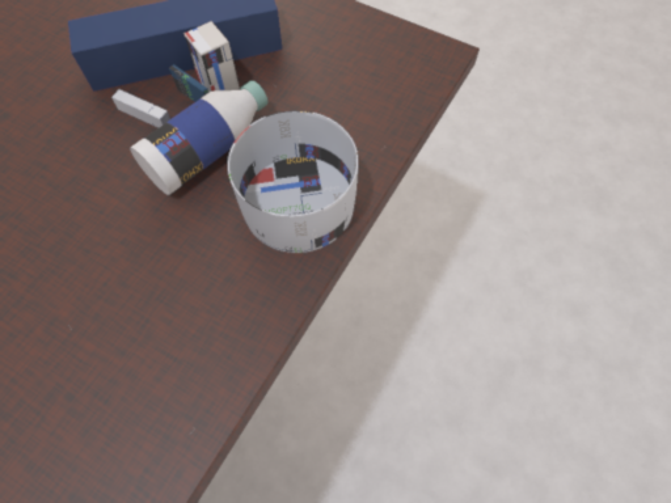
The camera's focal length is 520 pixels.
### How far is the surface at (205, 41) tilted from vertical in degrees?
90 deg

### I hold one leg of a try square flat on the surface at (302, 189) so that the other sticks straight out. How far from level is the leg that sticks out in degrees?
90 deg

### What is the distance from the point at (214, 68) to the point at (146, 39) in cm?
9 centimeters

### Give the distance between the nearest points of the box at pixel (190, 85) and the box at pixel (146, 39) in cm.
2 centimeters

